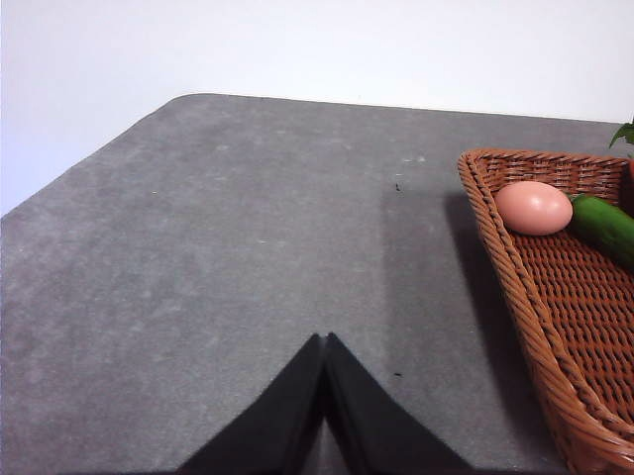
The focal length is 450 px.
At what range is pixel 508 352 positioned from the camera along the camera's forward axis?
0.284 m

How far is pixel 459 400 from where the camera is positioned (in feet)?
0.830

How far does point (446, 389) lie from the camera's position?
25.9 centimetres

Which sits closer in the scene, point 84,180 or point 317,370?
point 317,370

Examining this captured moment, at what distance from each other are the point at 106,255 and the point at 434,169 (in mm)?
349

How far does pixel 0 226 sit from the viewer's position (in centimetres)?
38.3

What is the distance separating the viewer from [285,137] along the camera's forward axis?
1.919ft

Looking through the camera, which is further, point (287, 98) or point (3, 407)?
point (287, 98)

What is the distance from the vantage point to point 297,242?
0.379 metres

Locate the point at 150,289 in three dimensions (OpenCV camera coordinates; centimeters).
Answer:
(-12.4, 3.7, 32.2)

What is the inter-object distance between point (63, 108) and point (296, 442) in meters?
0.841

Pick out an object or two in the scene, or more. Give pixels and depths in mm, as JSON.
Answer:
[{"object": "green cucumber", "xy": [604, 226], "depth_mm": 346}, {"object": "brownish-pink egg", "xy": [534, 208], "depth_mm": 357}]

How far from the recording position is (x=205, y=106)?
0.691m

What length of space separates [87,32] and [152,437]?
2.231 feet

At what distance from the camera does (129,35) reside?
2.250ft

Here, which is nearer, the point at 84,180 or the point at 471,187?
the point at 471,187

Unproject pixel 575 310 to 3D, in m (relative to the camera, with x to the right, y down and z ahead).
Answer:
(0.167, 0.048, 0.302)

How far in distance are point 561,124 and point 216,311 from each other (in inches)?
23.53
